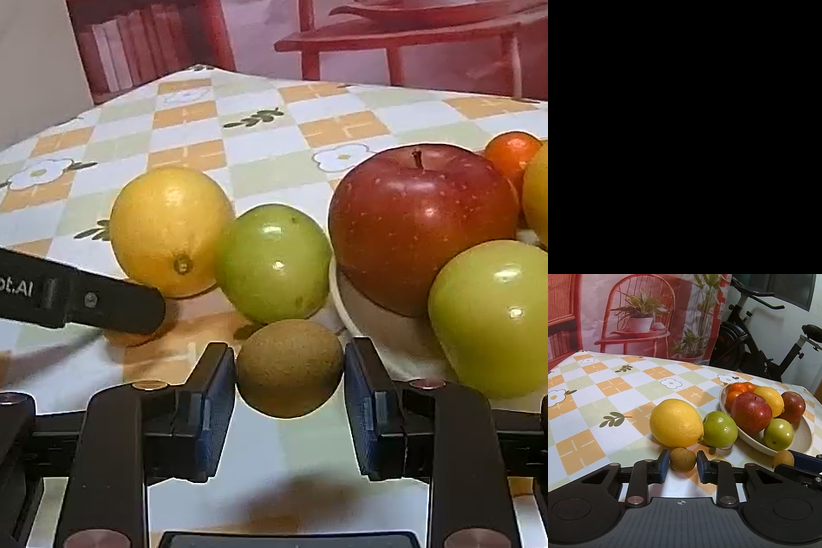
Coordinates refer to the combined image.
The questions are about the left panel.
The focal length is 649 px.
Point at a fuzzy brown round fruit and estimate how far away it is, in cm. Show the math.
Position in the image: (290, 365)
Endpoints: (289, 320), (289, 418)
Size in pixels = 418 - 320 = 98 px
Real size ≈ 2.1 cm
Depth = focal length × real size / size in pixels = 649 × 2.1 / 98 = 13.9 cm
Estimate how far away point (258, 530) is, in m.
0.17
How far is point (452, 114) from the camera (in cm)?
44.0
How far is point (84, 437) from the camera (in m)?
0.08
